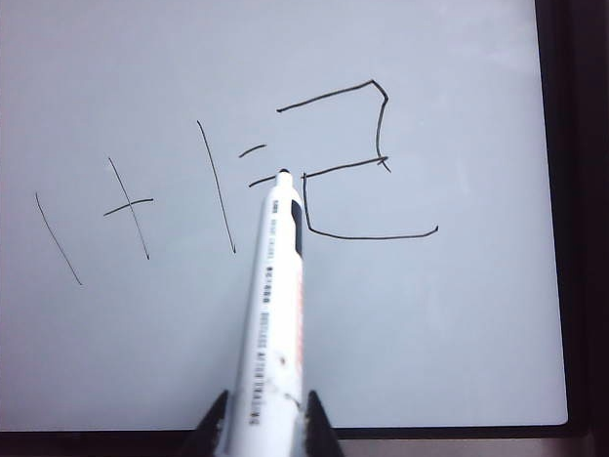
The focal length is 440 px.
What distance is the board @ (433, 327) from the camera at, in mm? Just the number.
=> 408
For this image, determine the depth of the marker pen @ (275, 317). Answer in mm. Just the number.
=> 108
Quick one: pixel (411, 369) or pixel (134, 441), which is farther out from the camera?
=> pixel (134, 441)
Estimate the camera's range to pixel (466, 394). Answer in mm. Just the number.
=> 430
how about pixel (87, 265), is it farther than 210 mm from the camera
=> Yes
